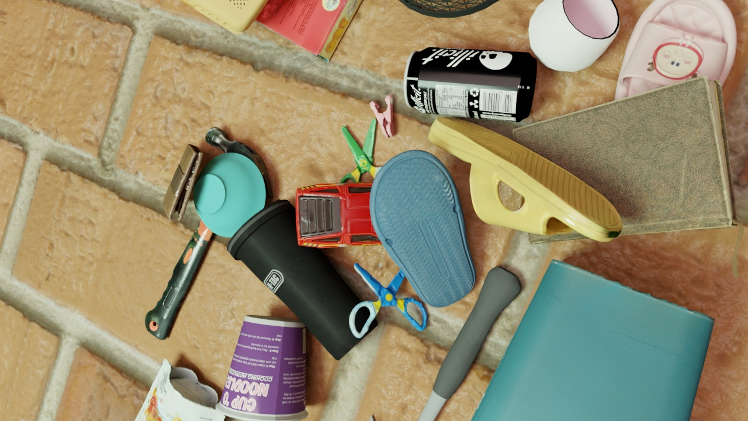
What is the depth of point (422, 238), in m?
0.61
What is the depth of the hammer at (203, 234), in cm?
81.1
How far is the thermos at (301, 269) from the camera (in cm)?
71.2
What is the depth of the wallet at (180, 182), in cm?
75.8
